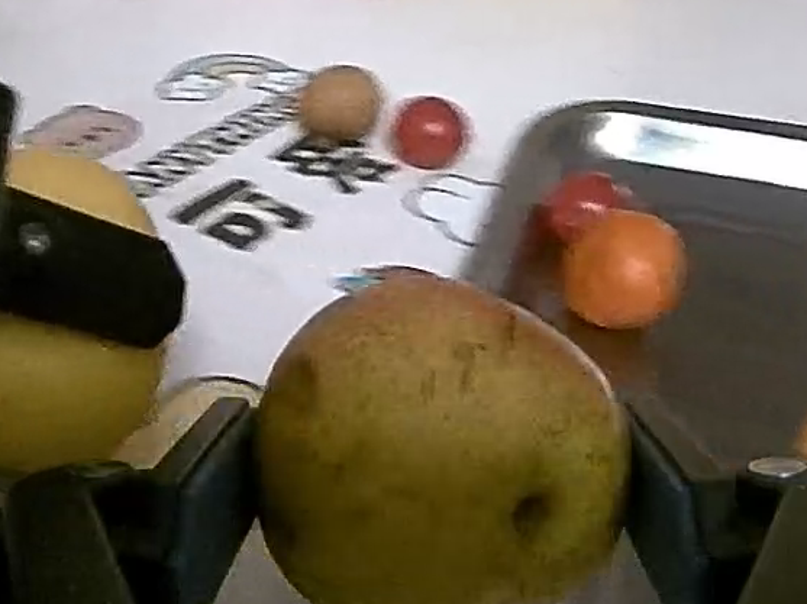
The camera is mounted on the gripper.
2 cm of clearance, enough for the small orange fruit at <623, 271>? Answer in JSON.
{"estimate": false}

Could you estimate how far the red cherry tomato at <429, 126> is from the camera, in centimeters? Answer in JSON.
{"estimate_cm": 34.9}

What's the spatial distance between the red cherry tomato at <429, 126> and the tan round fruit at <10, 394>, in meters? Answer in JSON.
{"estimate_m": 0.205}

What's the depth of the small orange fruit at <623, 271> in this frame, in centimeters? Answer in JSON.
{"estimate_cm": 27.6}

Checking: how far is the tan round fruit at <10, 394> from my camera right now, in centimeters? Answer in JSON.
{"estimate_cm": 16.1}

